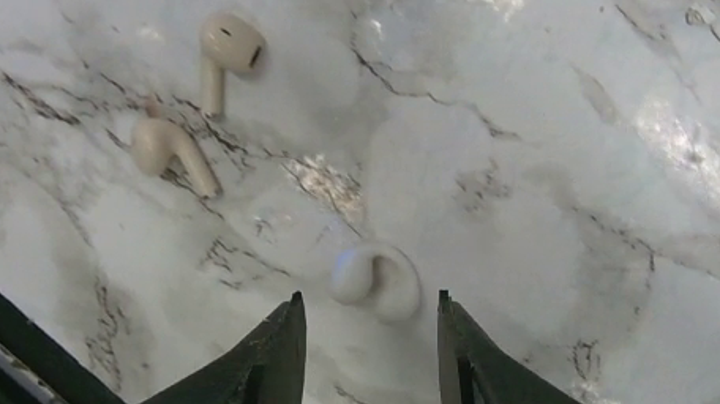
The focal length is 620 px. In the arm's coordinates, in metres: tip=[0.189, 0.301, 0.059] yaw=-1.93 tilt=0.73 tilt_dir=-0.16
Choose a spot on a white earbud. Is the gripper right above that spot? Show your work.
White earbud: at (376, 261)
Where the gripper would land: (402, 276)
Offset right in the image ≈ -0.008 m
Offset up in the image ≈ 0.004 m
Image right, in the arm's axes = (cos(yaw), sin(yaw)) = (cos(-1.93), sin(-1.93)) = (-0.352, -0.936)
Image up, in the arm's axes = (-sin(yaw), cos(yaw)) = (0.936, -0.352)
Move = offset right × image right + offset up × image up = -0.008 × (-0.352, -0.936) + 0.004 × (0.936, -0.352) = (0.007, 0.006) m
Goal = tip + move = (0.189, 0.301) + (0.007, 0.006) = (0.196, 0.307) m
Length of the move = √(0.007² + 0.006²) = 0.009 m
Lined up (within 0.02 m)? 0.009 < 0.02, so yes
